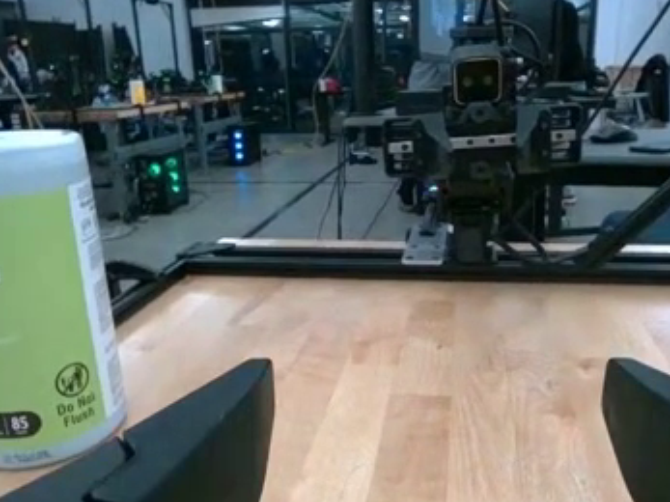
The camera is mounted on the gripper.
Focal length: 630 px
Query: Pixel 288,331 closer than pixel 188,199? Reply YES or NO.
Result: YES.
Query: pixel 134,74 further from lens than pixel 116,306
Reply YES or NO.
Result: YES.
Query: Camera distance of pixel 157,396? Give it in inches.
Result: 20.2 inches.
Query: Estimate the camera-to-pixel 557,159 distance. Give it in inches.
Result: 22.2 inches.
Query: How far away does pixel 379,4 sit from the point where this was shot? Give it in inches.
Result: 57.5 inches.
